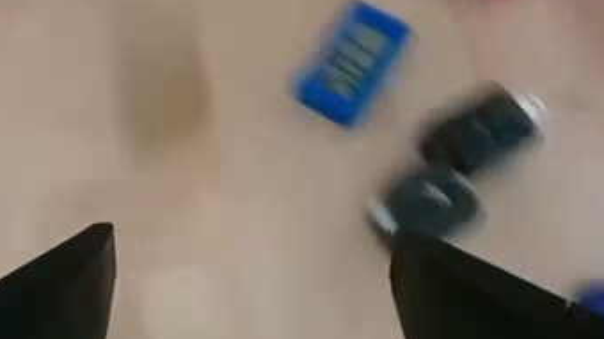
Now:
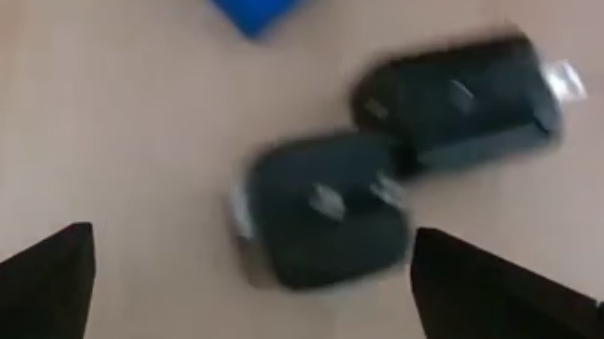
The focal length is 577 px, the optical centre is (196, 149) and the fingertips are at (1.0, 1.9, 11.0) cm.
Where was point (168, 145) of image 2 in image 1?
[322, 197]
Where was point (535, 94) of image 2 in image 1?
[520, 119]
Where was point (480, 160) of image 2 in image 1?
[504, 160]
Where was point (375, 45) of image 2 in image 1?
[418, 114]
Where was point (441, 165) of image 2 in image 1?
[483, 165]
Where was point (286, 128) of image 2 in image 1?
[385, 172]
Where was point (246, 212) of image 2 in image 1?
[387, 214]
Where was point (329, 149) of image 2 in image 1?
[421, 173]
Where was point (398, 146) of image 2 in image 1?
[455, 165]
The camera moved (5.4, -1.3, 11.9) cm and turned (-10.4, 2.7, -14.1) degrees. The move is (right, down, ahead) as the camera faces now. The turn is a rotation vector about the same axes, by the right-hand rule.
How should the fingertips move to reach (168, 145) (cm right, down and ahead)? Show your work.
Match in image 1: (322, 197)
Lens distortion: small
Corrected for the turn = (322, 197) rotated by (10.4, -2.7, 14.1) degrees = (291, 119)
Shift in x = 291 − 168 = 123 px
Pixels from centre = 291 − 196 = 95 px
Depth = (focal length × move right − pixels from centre × move ahead) ÷ shift = (577 × 5.4 − 95 × 11.9) ÷ 123 = (3115.8 − 1130.5) ÷ 123 = 1985.3 ÷ 123 = 16.1 cm
Right of the camera = (x − centre x) × depth ÷ focal length = (168 − 196) × 16.1 ÷ 577 = -0.8 cm
Down from the camera = (y − centre y) × depth ÷ focal length = (145 − 149) × 16.1 ÷ 577 = -0.1 cm
From the fingertips = (right, down, depth) − fingertips = (-0.8, -0.1, 16.1) − (1.0, 1.9, 11.0) = (-1.8, -2.0, 5.1) cm
Would the fingertips close on that exact spot? no
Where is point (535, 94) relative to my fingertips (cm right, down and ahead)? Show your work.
Match in image 1: (520, 119)
Lens distortion: small, but there's too little parallax to triangulate reliably
Estimated depth ≈ 13.7 cm
Right of the camera = (x − centre x) × depth ÷ focal length = (535 − 196) × 13.7 ÷ 577 = 8.0 cm
Down from the camera = (y − centre y) × depth ÷ focal length = (94 − 149) × 13.7 ÷ 577 = -1.3 cm
From the fingertips = (right, down, depth) − fingertips = (8.0, -1.3, 13.7) − (1.0, 1.9, 11.0) = (7.0, -3.2, 2.7) cm
Would the fingertips close on that exact spot? no
